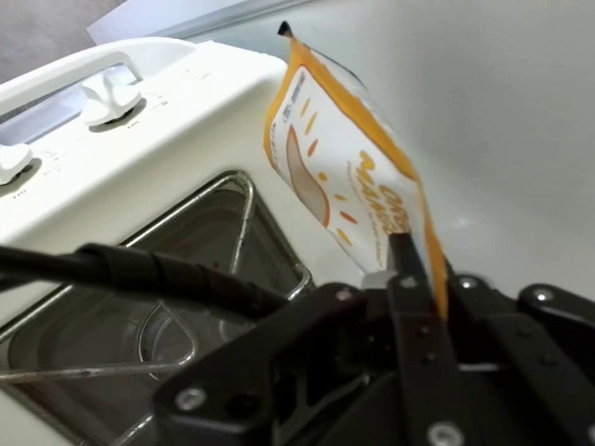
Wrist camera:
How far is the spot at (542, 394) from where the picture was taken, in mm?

Looking through the camera, the spot at (542, 394) is about 76 millimetres away.

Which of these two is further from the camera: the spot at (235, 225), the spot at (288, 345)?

In this photo, of the spot at (235, 225) and the spot at (288, 345), the more distant one is the spot at (235, 225).

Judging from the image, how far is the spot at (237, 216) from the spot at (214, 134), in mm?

Going straight from the spot at (237, 216) to the spot at (214, 134) covers 73 millimetres.

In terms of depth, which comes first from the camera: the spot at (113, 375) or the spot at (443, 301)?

Checking the spot at (113, 375) against the spot at (443, 301), the one with less depth is the spot at (443, 301).

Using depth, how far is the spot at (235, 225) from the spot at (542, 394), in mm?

distance from the spot at (235, 225) to the spot at (542, 394) is roughly 327 millimetres

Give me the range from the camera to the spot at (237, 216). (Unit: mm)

From the viewpoint of this photo, the spot at (237, 216) is 385 millimetres away.

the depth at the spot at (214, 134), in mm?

Looking through the camera, the spot at (214, 134) is about 347 millimetres away.

